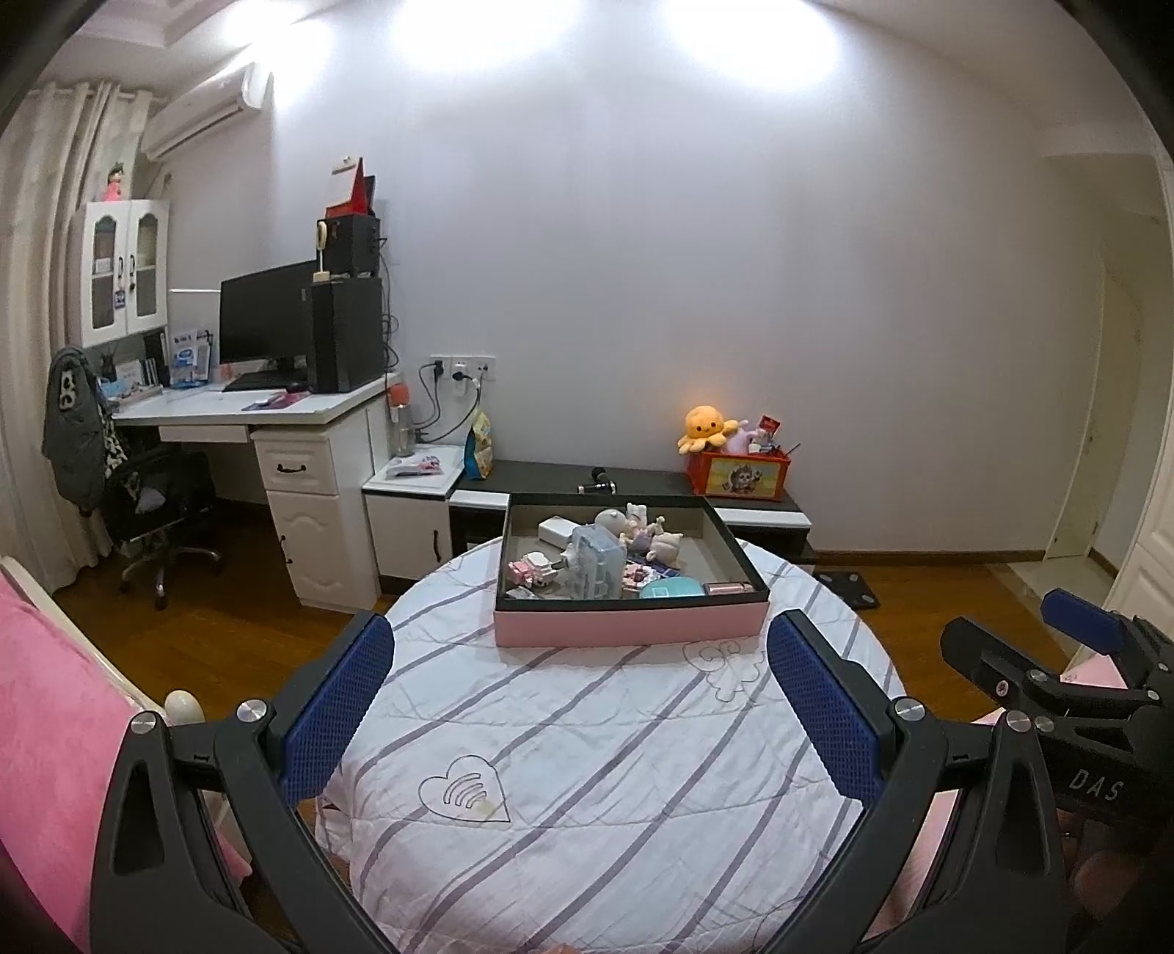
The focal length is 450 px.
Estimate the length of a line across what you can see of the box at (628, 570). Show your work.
Actual span ≈ 29.6 cm
Edge pixels: (499, 570), (756, 570)
Apparent span = 756 - 499 = 257 px
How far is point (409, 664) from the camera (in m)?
0.386
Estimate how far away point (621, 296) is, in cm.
146.7
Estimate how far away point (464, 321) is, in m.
1.521
